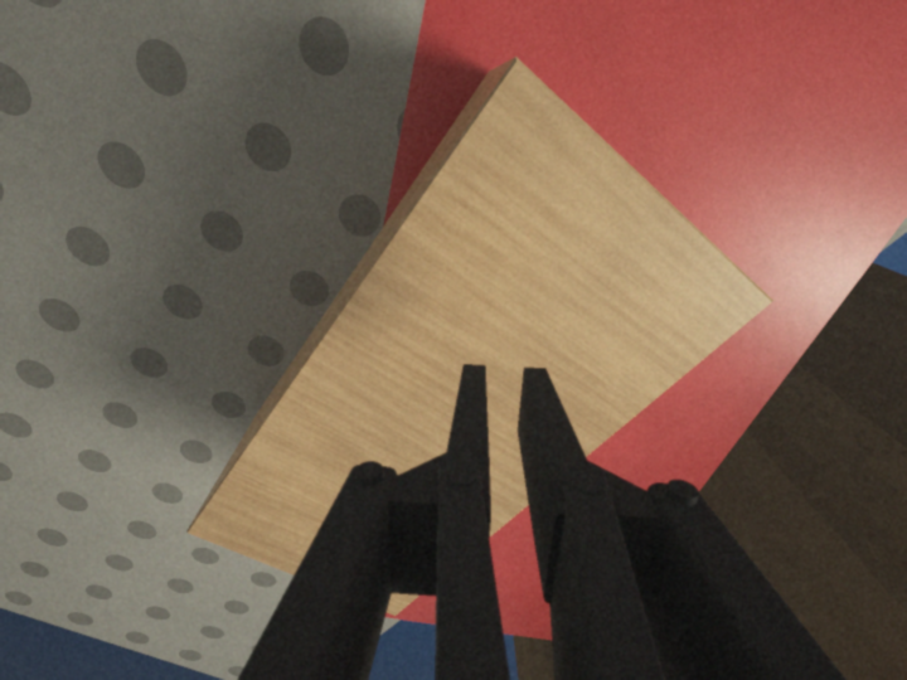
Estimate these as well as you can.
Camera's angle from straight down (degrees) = 29
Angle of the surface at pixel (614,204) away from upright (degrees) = 90
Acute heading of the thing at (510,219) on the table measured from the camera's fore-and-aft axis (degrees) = 38
